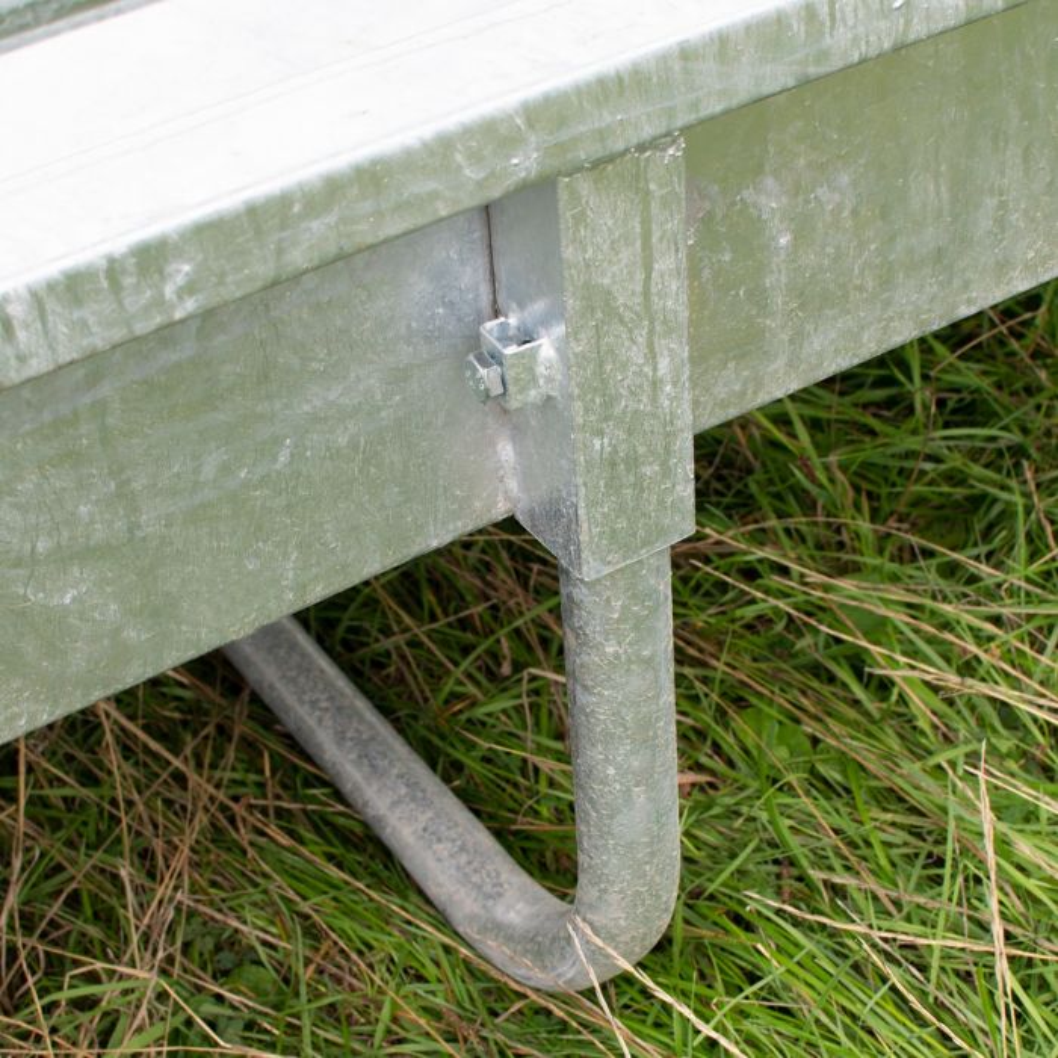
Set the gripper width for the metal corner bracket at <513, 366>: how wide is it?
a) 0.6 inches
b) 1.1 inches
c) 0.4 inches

b

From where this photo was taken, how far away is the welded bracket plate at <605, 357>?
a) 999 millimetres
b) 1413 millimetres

a

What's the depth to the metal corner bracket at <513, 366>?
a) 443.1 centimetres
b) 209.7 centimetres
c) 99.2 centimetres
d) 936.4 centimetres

c

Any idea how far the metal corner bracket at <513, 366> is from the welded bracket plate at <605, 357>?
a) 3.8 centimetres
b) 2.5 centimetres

a

